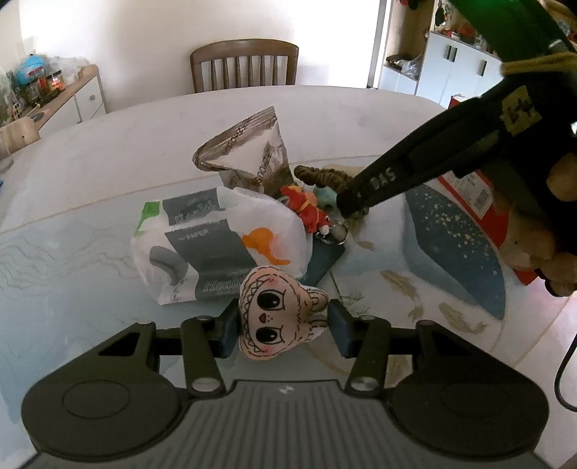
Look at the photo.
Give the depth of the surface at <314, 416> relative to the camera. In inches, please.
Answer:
about 1.9 inches
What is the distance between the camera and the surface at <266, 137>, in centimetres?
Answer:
about 22.2 centimetres
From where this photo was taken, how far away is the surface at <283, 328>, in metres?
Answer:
about 0.123 metres
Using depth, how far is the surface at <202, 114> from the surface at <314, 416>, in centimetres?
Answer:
about 44.5 centimetres
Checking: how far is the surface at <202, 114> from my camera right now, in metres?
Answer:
about 0.392 metres
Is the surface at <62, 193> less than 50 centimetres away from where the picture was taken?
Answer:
yes
